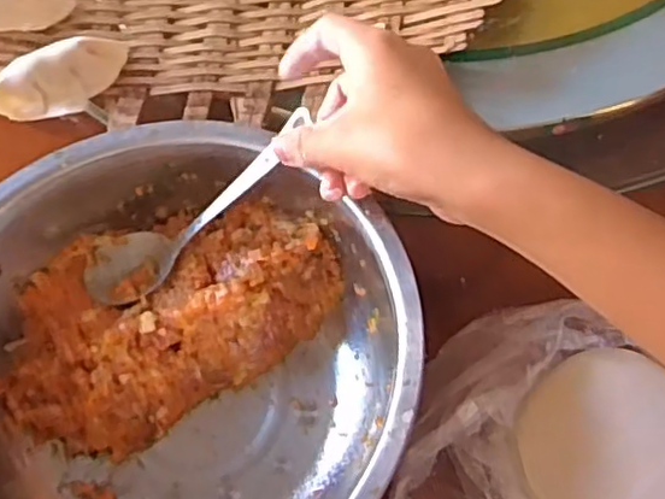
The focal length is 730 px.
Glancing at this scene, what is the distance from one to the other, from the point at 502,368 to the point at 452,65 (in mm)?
193

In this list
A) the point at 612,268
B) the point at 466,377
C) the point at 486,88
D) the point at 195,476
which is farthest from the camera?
the point at 486,88

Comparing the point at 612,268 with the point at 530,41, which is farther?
the point at 530,41

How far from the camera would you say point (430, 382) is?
13.54 inches

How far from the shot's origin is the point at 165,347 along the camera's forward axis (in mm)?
385

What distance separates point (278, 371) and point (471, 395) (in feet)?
0.372

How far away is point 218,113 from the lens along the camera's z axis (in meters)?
0.409

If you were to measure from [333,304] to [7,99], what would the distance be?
203mm

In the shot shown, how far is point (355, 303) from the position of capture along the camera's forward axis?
0.391m

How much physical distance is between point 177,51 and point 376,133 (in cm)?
20.3

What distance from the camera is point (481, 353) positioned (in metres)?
0.345

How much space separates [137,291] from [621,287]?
0.801 ft

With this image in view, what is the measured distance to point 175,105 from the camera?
1.366 ft

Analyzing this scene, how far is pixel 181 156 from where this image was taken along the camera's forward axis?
1.274ft

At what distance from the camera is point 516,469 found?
332mm

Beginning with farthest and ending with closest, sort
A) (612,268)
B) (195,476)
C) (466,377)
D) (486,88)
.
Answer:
(486,88), (195,476), (466,377), (612,268)

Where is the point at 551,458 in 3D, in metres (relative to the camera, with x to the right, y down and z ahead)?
(0.102, 0.097, 0.328)

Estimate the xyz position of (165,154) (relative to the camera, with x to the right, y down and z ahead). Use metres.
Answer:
(-0.083, -0.048, 0.388)

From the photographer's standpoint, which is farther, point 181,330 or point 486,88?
point 486,88

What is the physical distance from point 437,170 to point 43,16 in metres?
0.298

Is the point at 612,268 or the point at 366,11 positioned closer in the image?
the point at 612,268

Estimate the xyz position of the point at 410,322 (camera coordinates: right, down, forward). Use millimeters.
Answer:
(35, 32, 314)

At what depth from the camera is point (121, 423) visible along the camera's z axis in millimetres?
386
